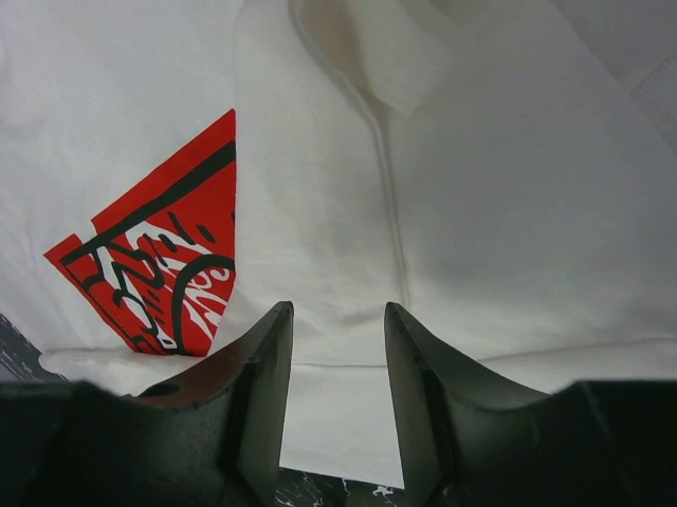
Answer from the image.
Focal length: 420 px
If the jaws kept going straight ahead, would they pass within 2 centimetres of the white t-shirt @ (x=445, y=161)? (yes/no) no
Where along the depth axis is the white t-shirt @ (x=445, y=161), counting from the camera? approx. 12.7 centimetres
